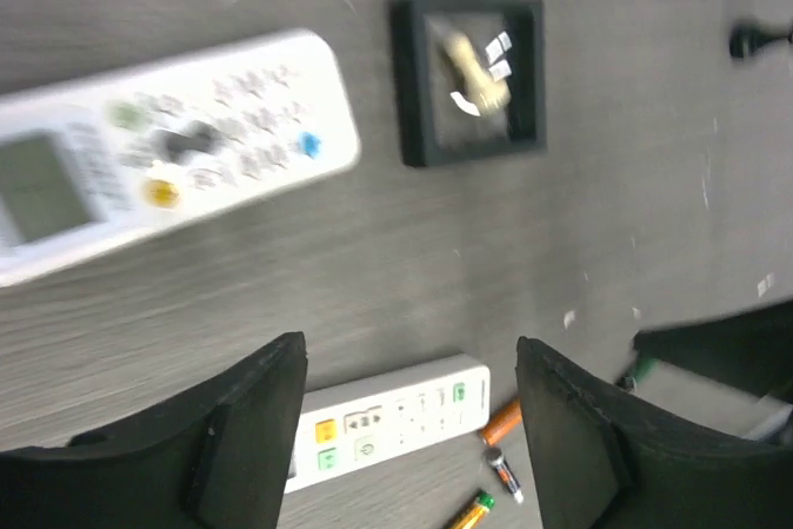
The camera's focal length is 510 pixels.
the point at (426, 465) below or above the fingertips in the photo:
below
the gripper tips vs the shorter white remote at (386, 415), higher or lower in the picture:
higher
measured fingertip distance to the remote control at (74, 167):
11.4 cm
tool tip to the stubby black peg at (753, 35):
33.3 cm
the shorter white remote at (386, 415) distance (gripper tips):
9.3 cm
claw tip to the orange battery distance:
16.3 cm
